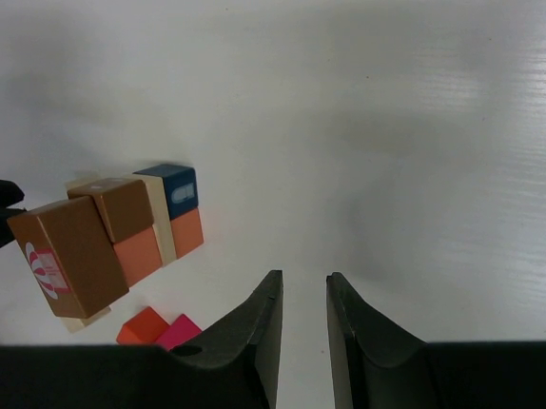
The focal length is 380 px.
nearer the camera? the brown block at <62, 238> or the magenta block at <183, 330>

Going with the brown block.

